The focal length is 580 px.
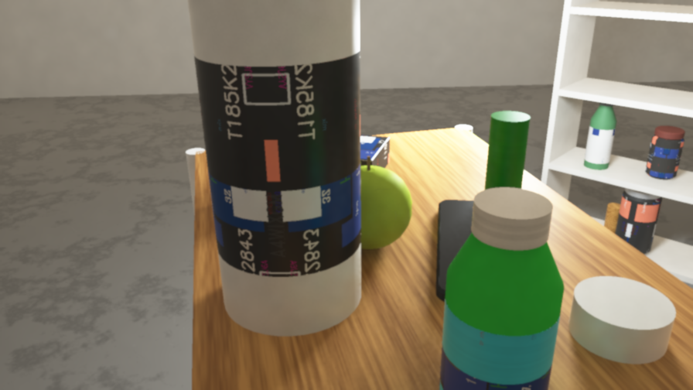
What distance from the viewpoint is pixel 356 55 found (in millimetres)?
299

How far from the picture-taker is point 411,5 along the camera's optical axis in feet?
8.70

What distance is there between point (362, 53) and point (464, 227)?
2.40 m

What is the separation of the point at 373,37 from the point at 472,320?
8.518ft

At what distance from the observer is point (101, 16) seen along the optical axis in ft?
8.58

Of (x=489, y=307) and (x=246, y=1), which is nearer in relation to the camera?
(x=489, y=307)

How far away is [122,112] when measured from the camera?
8.140 feet

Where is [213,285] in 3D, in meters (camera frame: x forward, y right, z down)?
(0.383, -0.088, 0.060)

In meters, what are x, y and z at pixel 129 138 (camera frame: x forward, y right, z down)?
(2.157, -0.811, -0.212)

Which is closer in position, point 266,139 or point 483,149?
point 266,139

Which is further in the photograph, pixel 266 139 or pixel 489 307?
pixel 266 139

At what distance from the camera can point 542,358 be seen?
23.2cm

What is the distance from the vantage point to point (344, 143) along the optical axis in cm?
30.4

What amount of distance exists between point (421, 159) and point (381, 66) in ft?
7.35

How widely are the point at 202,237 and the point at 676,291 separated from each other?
0.33 metres

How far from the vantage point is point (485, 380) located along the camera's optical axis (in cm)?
23.5

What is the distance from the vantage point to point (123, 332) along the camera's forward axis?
3.559ft
